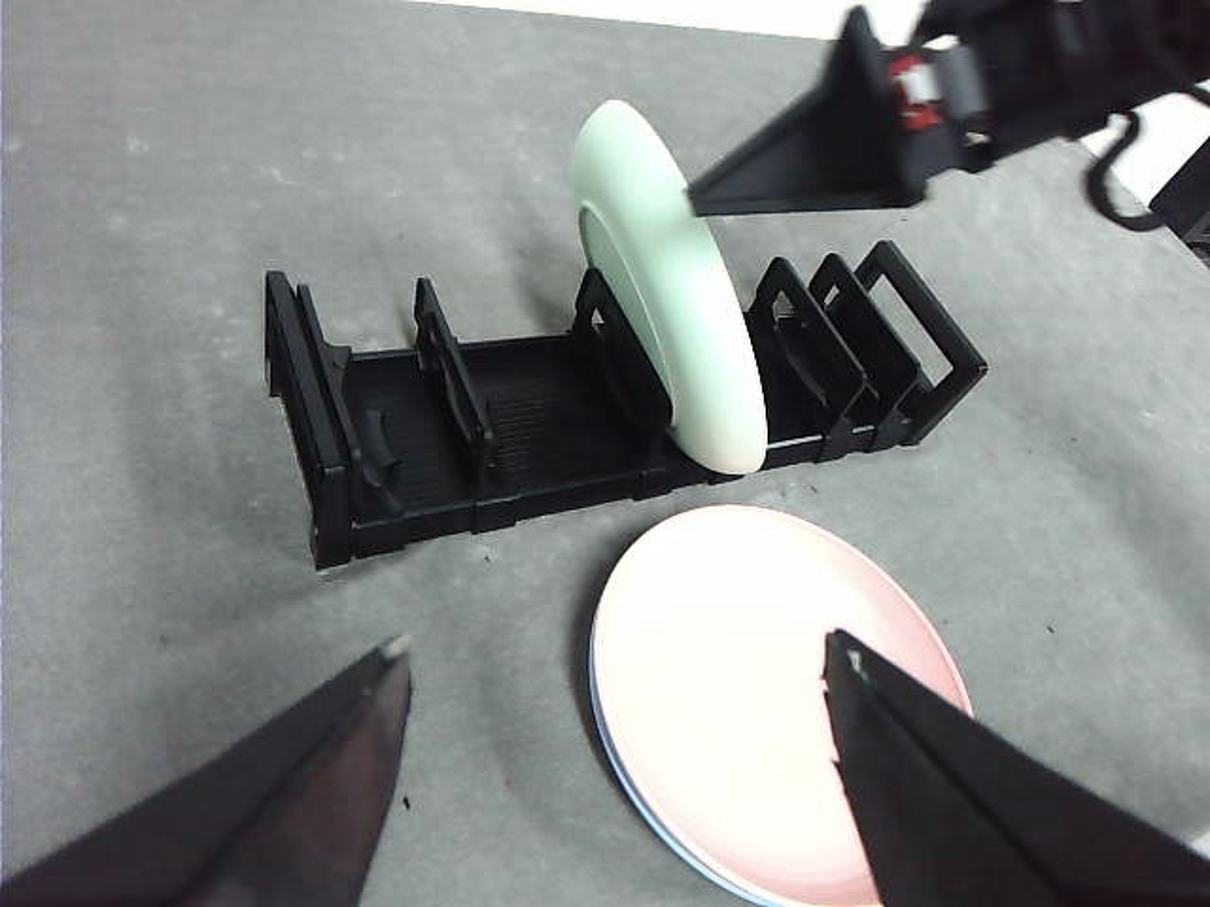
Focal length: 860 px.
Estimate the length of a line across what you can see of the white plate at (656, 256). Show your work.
True size ≈ 17.6 cm
Edges: (588, 119), (755, 469)
Size in pixels = sqrt((755 - 588)^2 + (469 - 119)^2) = 388 px
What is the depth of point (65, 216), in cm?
48.6
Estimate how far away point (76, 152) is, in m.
0.517
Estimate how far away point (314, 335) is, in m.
0.387
